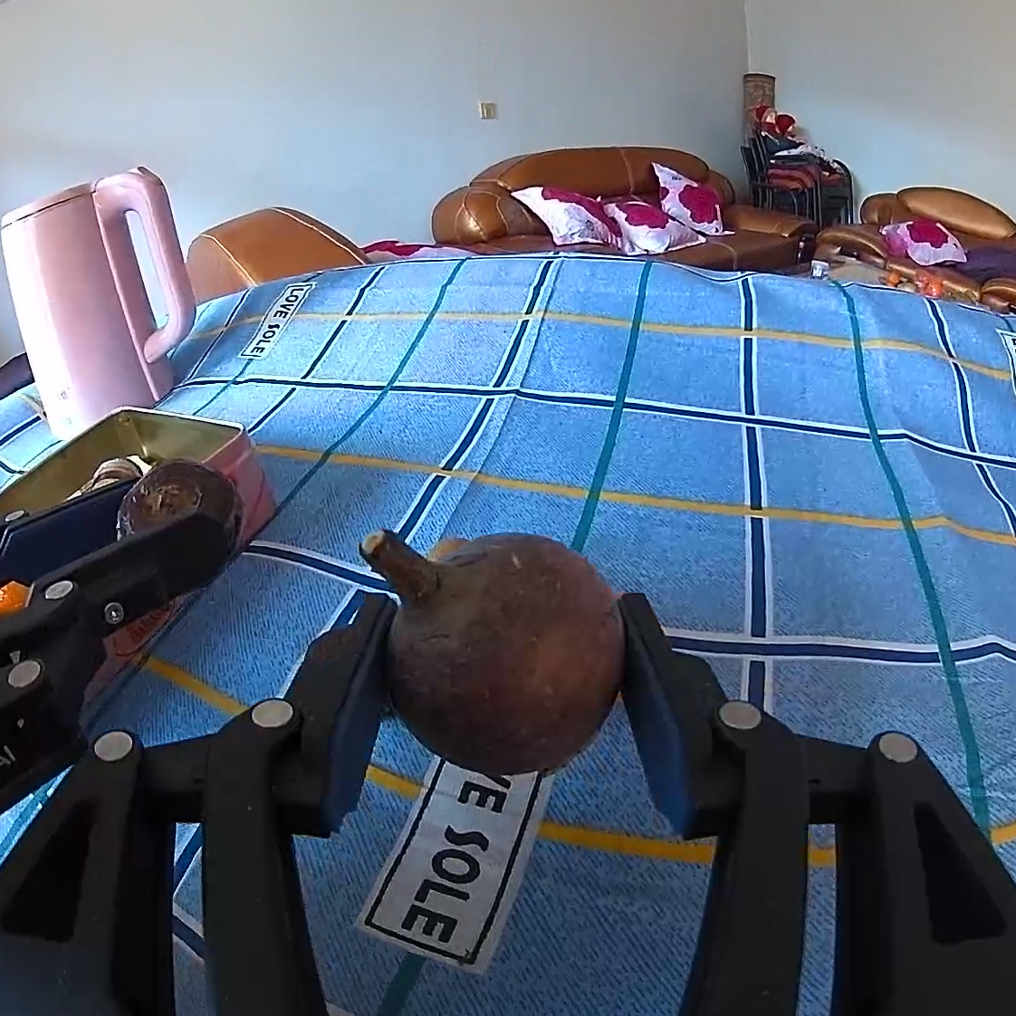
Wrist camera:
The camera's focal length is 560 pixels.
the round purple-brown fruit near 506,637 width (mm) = 43
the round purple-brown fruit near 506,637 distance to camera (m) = 0.089
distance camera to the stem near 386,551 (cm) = 9.1
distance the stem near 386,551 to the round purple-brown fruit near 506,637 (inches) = 1.0
